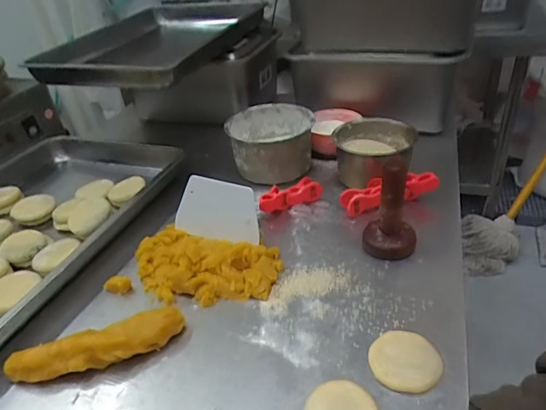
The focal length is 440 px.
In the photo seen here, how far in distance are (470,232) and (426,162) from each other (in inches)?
41.83

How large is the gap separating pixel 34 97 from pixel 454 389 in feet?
5.686

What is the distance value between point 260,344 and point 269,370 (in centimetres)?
3.3

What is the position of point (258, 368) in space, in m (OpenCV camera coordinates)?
(-0.016, 0.171, 0.454)

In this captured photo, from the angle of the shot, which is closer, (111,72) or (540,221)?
(111,72)

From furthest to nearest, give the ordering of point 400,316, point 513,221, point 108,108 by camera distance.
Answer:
1. point 108,108
2. point 513,221
3. point 400,316

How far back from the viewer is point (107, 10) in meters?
1.769

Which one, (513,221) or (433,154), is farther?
(513,221)

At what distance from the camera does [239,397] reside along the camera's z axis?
430mm

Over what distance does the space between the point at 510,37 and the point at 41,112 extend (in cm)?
184.0

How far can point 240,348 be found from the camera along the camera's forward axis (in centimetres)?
47.5

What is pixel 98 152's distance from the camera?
2.863 feet

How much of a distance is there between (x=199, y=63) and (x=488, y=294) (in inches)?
49.81

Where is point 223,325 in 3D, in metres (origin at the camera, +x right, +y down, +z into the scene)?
(-0.057, 0.137, 0.497)

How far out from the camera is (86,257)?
594mm

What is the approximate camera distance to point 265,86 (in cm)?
98.8

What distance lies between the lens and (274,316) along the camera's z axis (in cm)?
50.4

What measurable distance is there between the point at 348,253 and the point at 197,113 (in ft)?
1.734

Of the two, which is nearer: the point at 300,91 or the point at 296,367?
the point at 296,367

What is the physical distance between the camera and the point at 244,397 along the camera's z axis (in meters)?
0.430

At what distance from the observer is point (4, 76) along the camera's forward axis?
1.665 metres

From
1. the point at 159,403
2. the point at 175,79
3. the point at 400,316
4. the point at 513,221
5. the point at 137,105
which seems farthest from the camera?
the point at 513,221

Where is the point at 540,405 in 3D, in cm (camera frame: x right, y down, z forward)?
(17.2, 12.9, 28.0)
